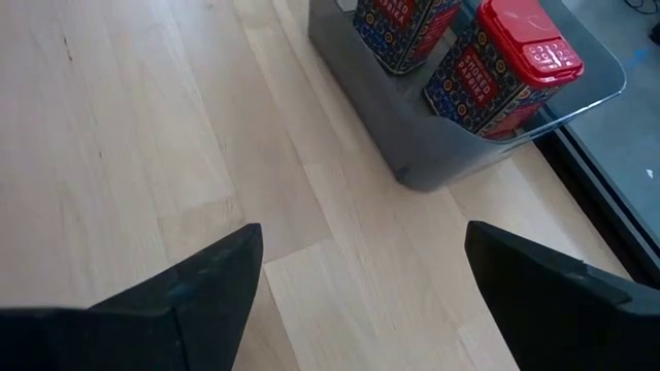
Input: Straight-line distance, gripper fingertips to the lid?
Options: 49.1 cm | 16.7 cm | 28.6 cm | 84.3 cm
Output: 16.7 cm
